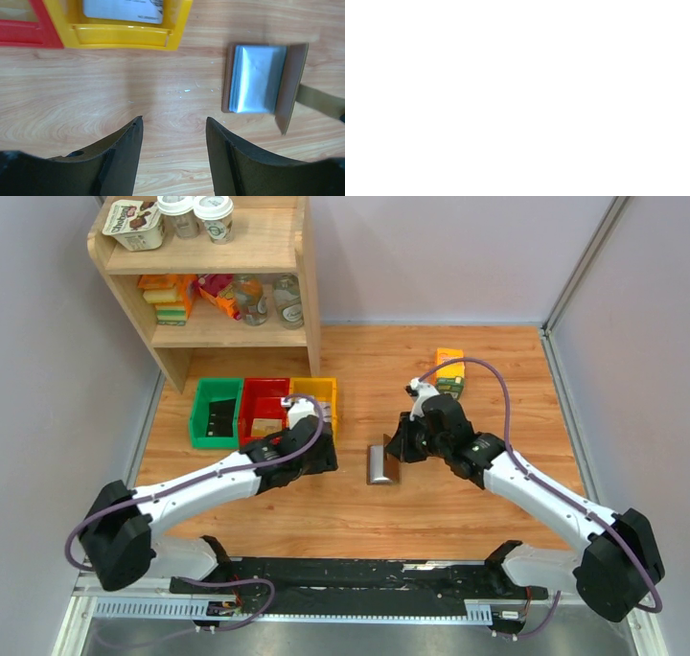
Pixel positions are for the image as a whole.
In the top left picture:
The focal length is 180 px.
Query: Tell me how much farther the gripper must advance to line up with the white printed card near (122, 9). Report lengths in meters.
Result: Approx. 0.121m.
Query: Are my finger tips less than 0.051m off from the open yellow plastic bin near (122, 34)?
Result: no
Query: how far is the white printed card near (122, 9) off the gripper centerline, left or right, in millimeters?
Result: 59mm left or so.
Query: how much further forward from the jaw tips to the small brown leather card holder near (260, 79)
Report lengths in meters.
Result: Roughly 0.103m ahead of the tips.
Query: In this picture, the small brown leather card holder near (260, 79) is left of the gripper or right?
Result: Right, judging by the image.
